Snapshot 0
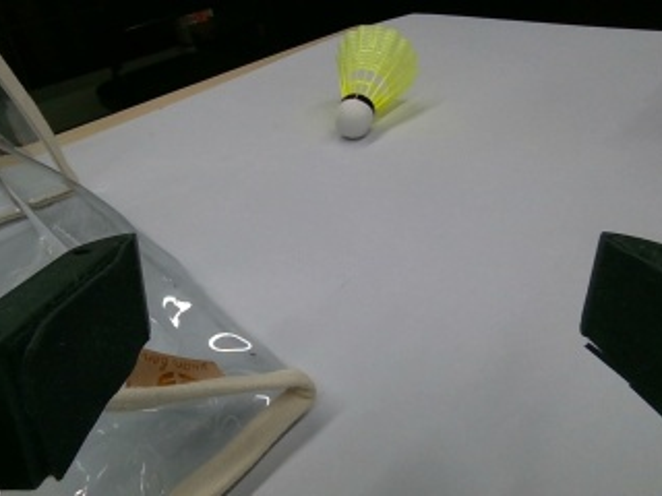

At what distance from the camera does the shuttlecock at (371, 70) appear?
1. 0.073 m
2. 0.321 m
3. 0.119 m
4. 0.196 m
2
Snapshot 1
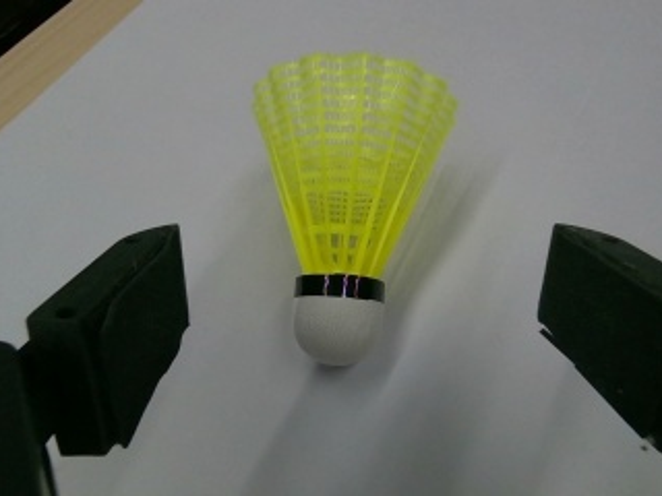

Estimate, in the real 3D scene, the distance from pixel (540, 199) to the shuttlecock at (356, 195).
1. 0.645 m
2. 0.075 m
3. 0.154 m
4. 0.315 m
2
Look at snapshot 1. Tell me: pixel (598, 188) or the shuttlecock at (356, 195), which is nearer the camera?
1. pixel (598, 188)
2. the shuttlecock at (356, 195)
2
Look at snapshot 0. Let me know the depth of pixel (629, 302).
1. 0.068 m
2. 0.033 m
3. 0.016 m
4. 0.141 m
1
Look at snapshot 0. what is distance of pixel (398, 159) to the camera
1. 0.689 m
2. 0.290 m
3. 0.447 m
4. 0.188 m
2
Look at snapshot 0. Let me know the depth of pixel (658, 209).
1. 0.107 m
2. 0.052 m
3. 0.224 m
3
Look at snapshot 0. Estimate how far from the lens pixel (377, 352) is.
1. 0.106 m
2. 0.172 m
2
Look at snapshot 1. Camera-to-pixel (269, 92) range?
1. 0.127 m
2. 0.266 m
1
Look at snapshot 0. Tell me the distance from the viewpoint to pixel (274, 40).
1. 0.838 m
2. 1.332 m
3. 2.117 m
2
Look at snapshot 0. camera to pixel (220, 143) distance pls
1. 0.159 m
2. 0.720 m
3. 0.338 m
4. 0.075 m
3
